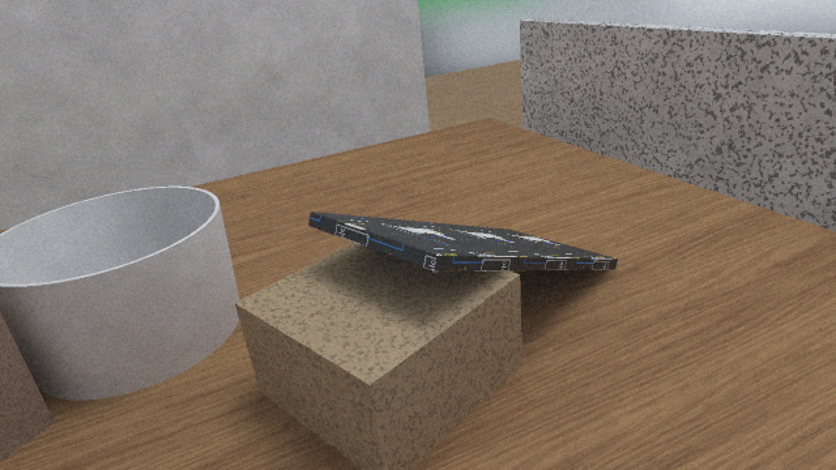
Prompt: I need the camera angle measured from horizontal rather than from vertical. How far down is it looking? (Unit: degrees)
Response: 25

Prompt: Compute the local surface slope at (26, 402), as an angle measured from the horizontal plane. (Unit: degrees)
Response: 90

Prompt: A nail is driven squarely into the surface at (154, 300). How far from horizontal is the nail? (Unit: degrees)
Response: 3

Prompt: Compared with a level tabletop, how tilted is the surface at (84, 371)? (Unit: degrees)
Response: 86

